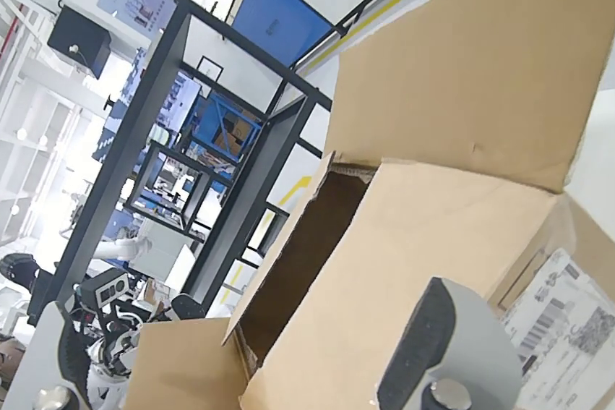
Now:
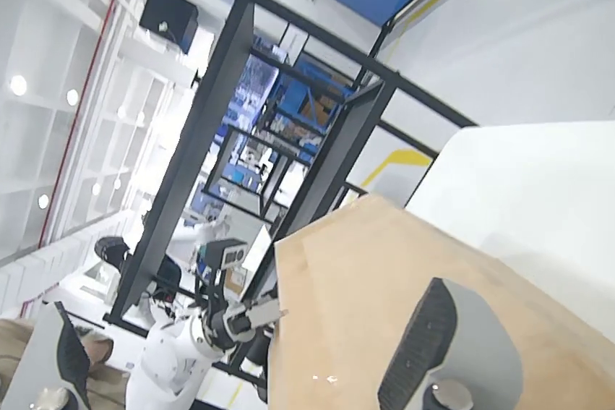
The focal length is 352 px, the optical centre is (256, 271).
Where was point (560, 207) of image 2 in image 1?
hidden
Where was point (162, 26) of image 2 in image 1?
[72, 48]
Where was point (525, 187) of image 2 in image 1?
hidden
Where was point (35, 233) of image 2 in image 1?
out of view
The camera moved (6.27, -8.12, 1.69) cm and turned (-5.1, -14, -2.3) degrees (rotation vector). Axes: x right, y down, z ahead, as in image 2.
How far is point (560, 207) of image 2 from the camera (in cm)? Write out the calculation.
Match in image 1: hidden, so can't triangulate
Depth ≈ 32.1 cm
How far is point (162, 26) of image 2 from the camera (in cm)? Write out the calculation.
Match in image 1: (72, 48)
Lens distortion: too large to triangulate
Depth ≈ 375.8 cm
